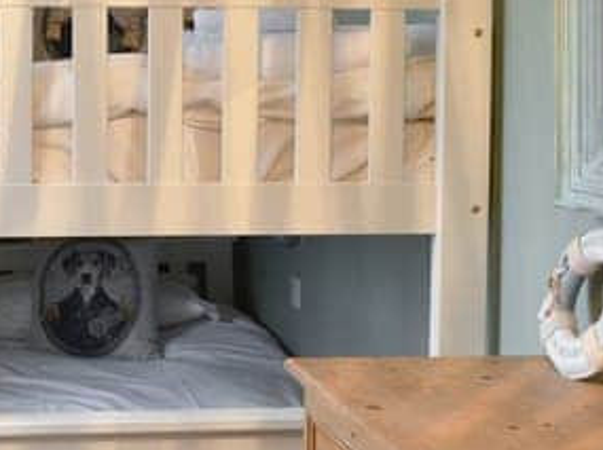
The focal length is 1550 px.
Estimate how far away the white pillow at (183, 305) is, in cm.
464.5
